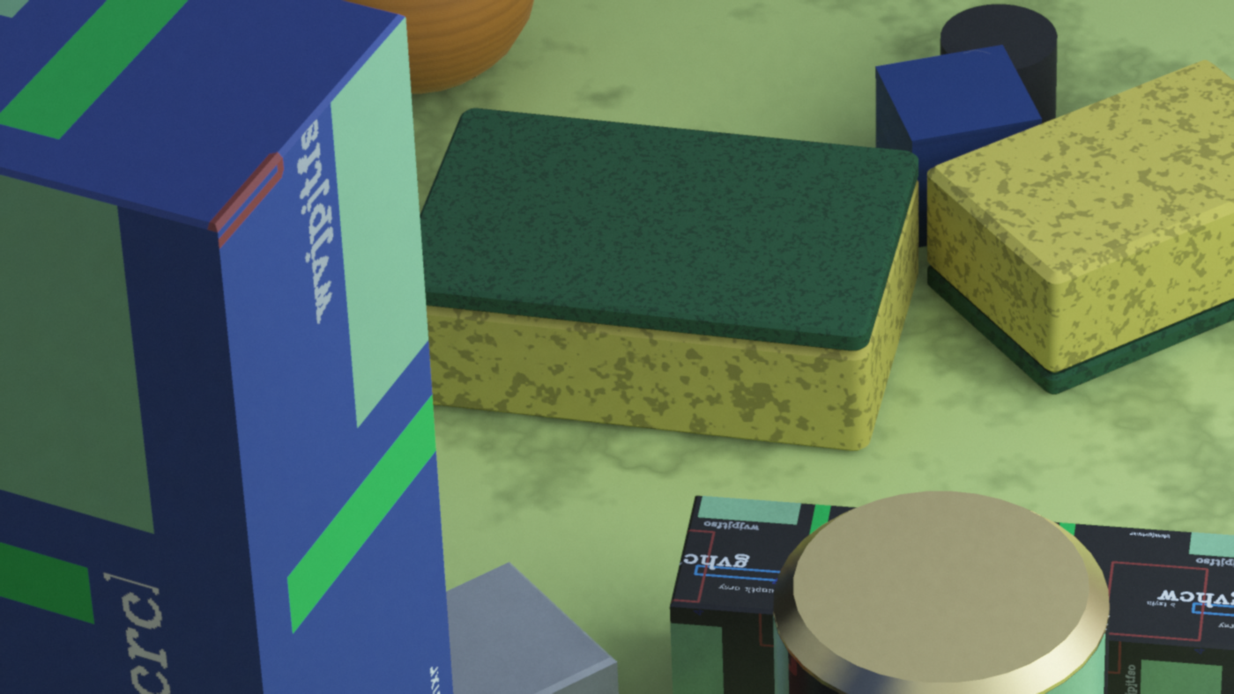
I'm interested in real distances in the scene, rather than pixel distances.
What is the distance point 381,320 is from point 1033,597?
0.247 meters

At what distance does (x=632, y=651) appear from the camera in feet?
4.076

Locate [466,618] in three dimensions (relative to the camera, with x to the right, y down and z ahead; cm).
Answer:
(-3.3, 6.0, 121.2)

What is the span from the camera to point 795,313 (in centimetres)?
127.9

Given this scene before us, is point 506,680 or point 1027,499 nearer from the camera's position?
point 506,680

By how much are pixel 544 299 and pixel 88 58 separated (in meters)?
0.464

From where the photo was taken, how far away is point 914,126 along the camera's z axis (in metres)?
1.343

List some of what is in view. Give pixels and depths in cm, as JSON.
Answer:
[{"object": "sponge", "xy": [668, 276], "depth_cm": 129.2}]

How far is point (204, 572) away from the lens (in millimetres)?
839

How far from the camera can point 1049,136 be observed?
4.372 feet

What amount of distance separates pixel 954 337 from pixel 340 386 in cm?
49.8

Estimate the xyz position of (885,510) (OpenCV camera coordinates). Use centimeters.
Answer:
(5.4, 3.3, 108.8)

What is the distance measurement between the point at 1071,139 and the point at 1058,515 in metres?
0.106

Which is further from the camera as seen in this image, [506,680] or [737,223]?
[737,223]

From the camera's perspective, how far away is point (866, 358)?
4.195ft

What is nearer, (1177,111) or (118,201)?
(118,201)

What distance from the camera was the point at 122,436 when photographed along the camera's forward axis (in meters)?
0.829

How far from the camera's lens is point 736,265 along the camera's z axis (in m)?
1.294
